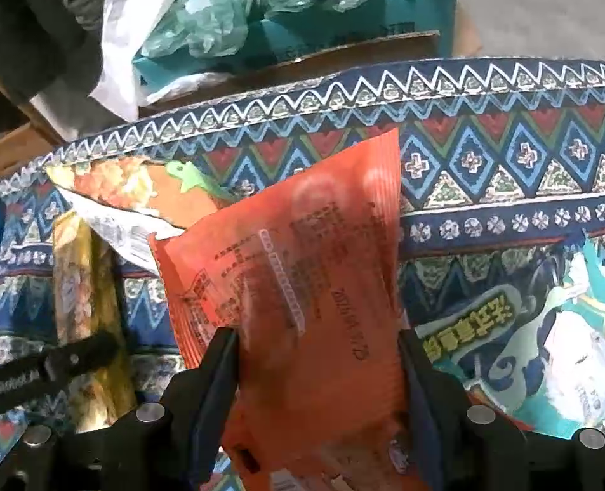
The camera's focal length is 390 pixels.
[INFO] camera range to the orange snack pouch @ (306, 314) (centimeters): 11
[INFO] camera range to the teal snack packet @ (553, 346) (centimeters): 16
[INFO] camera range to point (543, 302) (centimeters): 17
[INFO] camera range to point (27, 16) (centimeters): 39
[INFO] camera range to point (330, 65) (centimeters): 38
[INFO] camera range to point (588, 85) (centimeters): 19
